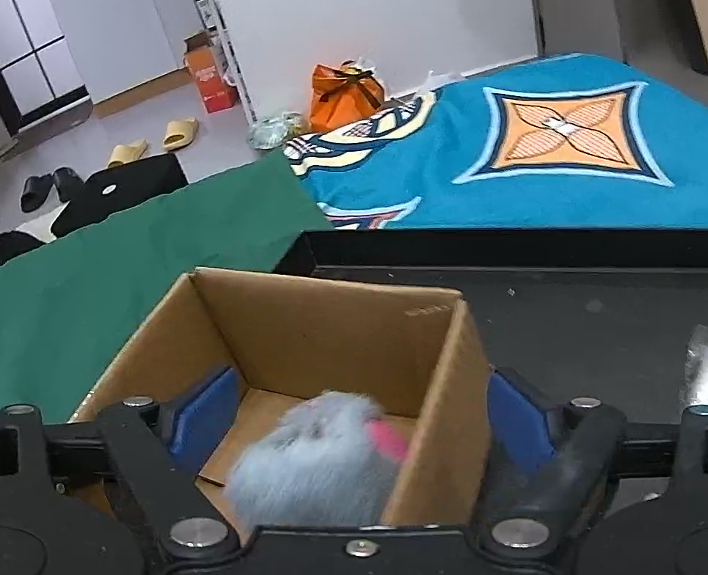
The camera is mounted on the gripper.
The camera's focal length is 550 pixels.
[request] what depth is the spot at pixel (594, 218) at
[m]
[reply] About 0.379 m.
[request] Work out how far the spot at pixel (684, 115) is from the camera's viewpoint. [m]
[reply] About 0.435 m.
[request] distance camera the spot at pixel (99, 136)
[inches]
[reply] About 87.8 in.
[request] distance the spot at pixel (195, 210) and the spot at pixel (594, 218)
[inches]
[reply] About 15.0 in.
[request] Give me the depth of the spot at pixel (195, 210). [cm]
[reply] About 54.3 cm.
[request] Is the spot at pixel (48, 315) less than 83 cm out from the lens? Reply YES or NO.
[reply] YES.
